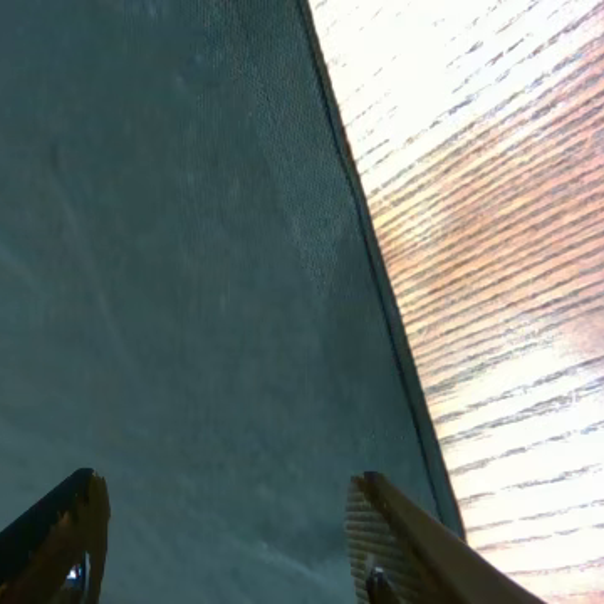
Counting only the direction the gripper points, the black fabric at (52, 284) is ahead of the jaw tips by 0.13 m.
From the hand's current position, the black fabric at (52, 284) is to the left.
